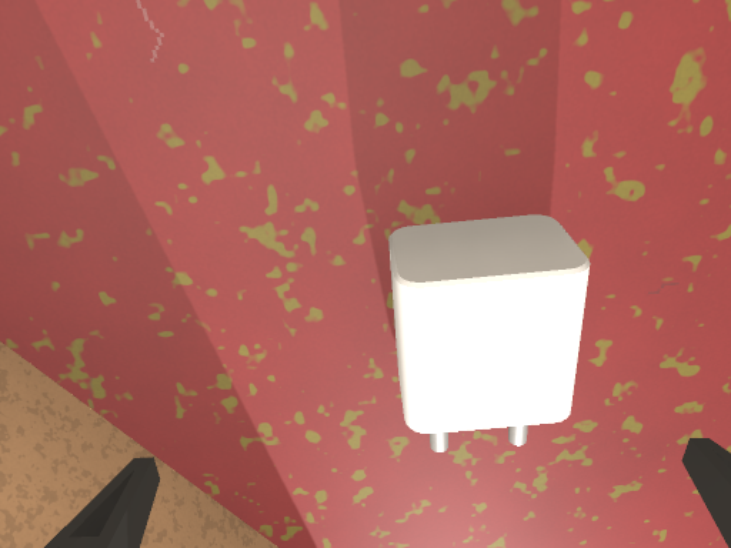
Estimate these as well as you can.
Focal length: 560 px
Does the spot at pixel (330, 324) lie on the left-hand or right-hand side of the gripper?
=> left
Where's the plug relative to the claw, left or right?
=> right
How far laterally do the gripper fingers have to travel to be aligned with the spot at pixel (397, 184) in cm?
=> left by 0.4
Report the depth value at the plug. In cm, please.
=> 10.2
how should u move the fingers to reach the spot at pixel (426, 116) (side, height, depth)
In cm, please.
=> right by 0.1, up by 5.9 and forward by 3.2
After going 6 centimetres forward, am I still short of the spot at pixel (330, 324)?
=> no
